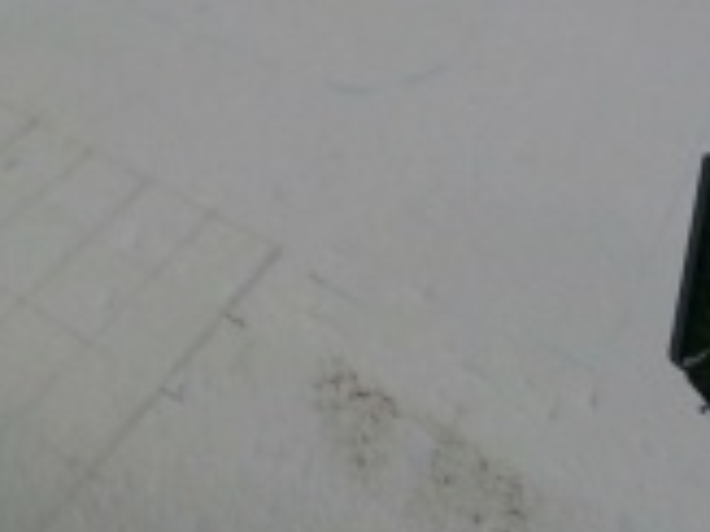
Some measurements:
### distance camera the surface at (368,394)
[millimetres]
About 207 millimetres

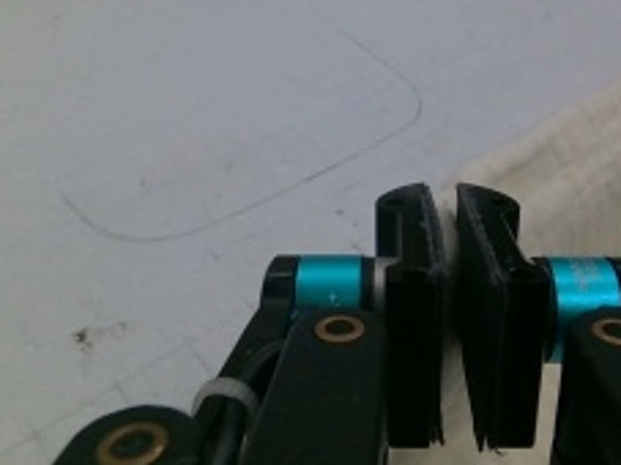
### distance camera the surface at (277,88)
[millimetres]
About 242 millimetres

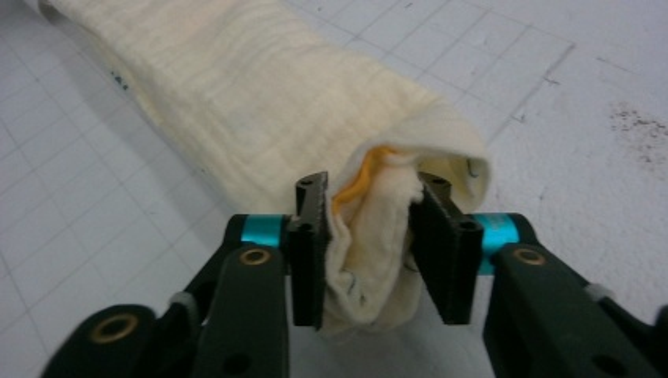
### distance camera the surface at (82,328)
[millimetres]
About 51 millimetres

